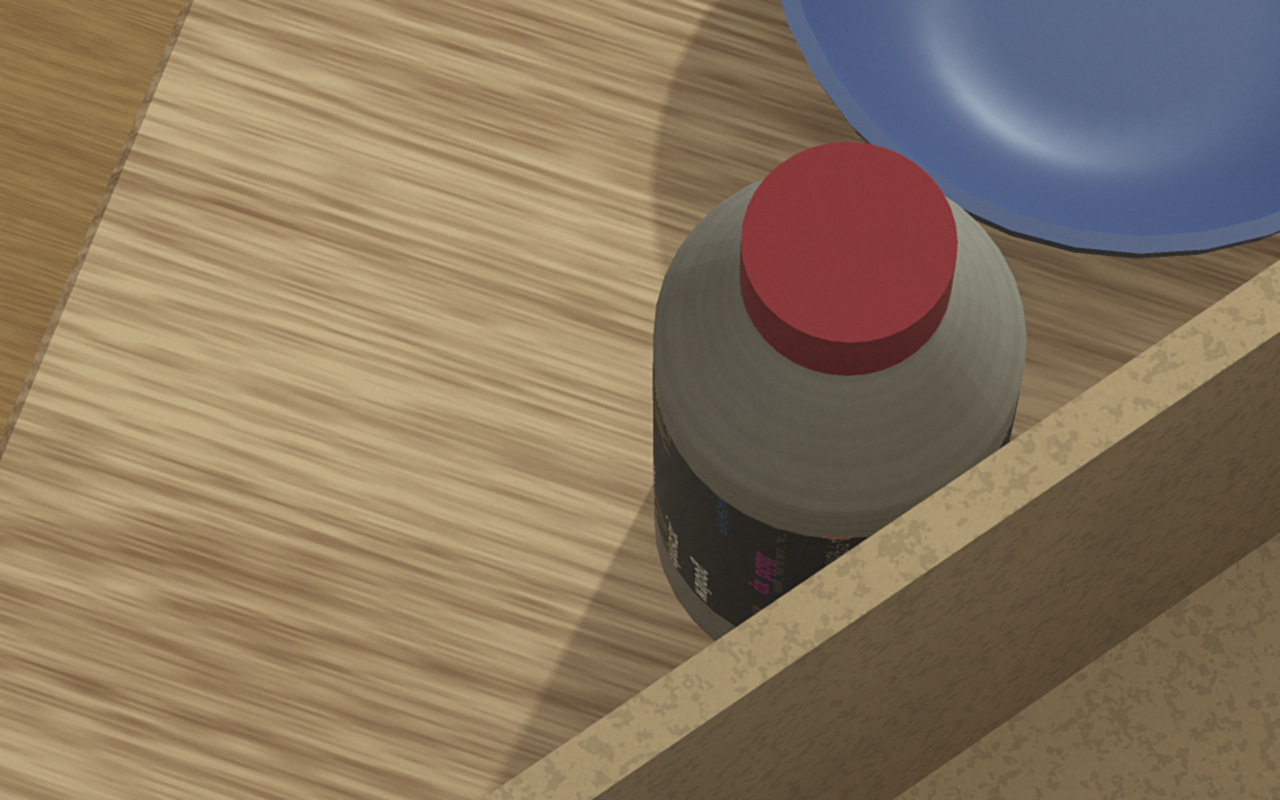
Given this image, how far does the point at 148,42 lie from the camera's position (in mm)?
1644

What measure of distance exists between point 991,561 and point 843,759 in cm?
5.8

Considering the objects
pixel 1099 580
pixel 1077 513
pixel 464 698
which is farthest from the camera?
pixel 464 698

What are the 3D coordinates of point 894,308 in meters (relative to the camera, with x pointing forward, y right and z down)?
(0.635, 0.035, -0.013)

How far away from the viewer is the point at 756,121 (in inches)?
30.45

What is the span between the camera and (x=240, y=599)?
2.443ft

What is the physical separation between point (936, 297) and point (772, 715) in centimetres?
6.2

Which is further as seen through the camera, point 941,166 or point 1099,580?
point 941,166

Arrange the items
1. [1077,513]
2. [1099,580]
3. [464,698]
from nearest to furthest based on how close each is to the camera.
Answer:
[1077,513]
[1099,580]
[464,698]

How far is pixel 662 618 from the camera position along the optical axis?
2.438ft

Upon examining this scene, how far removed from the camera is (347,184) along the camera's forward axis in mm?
770

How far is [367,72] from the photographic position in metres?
0.777

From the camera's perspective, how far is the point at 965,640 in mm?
668

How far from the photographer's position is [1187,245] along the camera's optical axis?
732 millimetres

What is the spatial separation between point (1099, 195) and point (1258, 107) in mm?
33

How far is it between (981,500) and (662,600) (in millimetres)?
130

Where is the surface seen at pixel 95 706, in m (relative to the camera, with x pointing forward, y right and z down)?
(0.738, -0.087, 0.049)

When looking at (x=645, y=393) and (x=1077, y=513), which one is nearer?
(x=1077, y=513)

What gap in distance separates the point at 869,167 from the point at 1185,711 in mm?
135

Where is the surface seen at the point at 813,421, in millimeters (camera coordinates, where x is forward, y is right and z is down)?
(653, 25, 3)

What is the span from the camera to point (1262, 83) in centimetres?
77.1

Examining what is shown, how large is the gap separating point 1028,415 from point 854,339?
127 millimetres

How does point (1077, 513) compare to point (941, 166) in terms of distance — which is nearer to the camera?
point (1077, 513)
